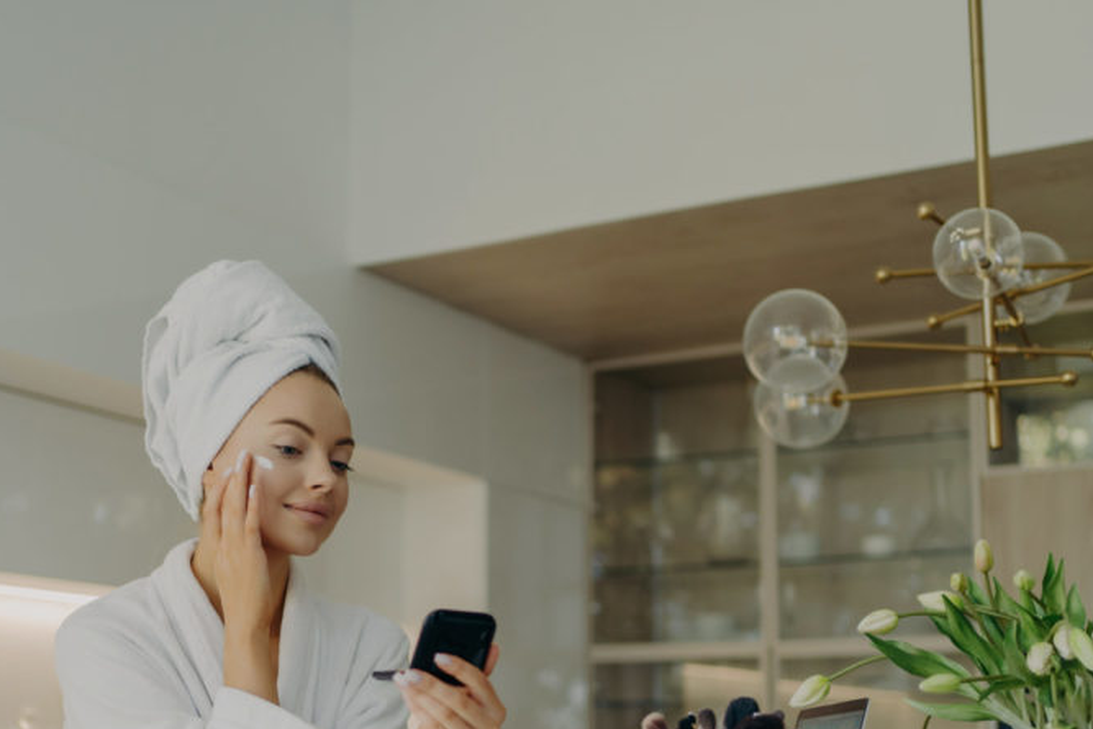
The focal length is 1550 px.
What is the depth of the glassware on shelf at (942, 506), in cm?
465.6
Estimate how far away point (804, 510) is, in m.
4.88
